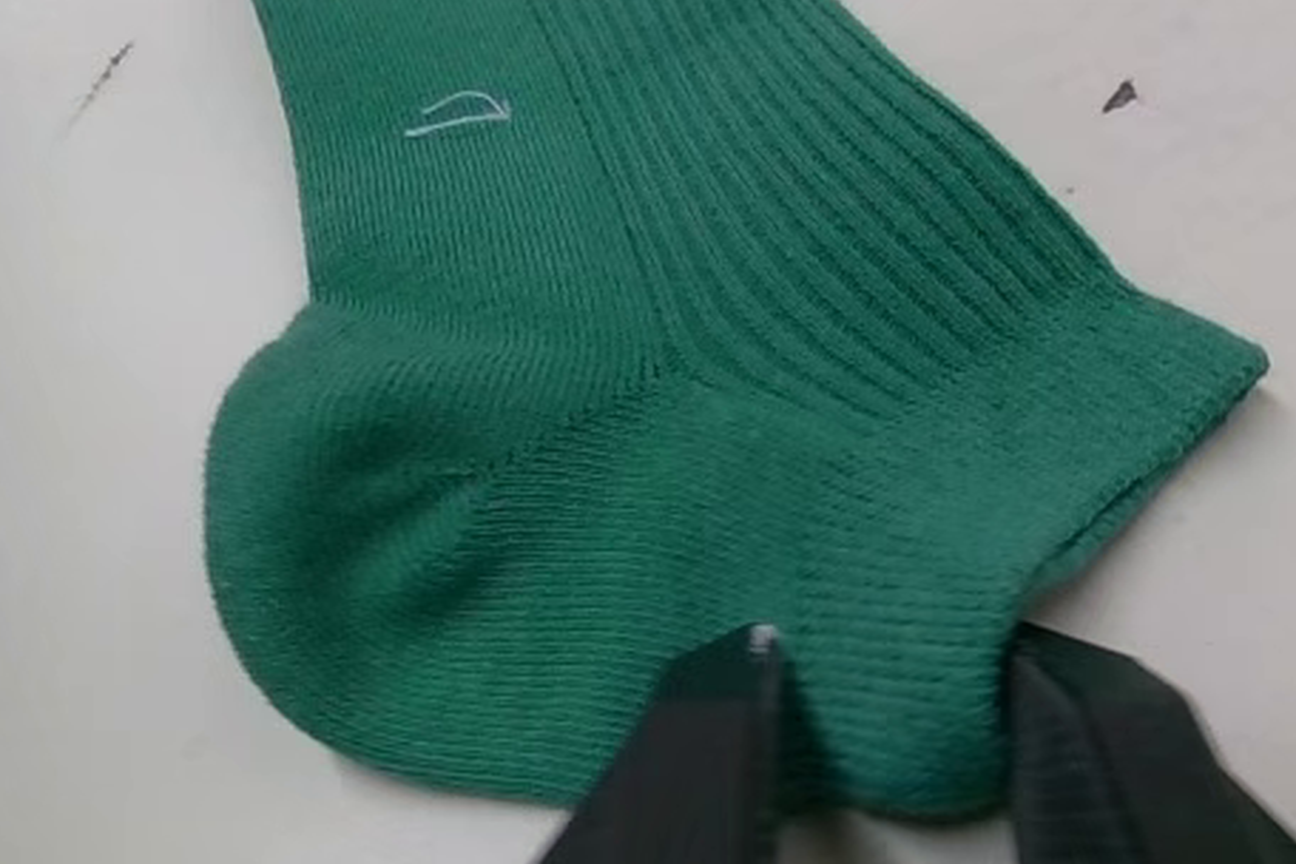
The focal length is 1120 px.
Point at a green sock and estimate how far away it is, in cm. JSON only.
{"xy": [692, 336], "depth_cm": 12.0}
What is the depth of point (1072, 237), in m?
0.12
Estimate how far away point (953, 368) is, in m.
0.11
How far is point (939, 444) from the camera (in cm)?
10.9
